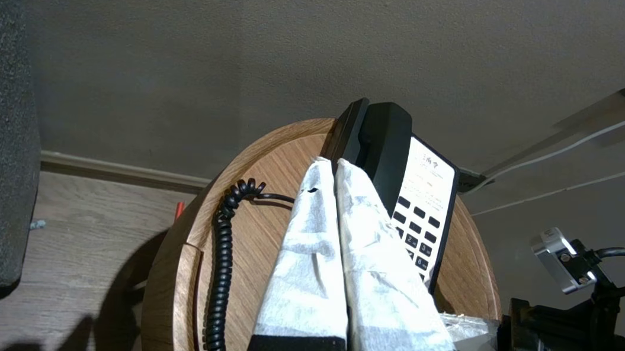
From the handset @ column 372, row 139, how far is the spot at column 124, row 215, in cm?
About 69.6 centimeters.
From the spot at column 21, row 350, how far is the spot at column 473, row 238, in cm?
About 82.2 centimeters.
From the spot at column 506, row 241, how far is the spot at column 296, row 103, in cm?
About 82.0 centimeters.
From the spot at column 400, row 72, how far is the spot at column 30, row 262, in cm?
About 77.5 centimeters.
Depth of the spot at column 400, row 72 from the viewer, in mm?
About 525 millimeters.
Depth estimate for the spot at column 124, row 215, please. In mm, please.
About 856 millimeters.
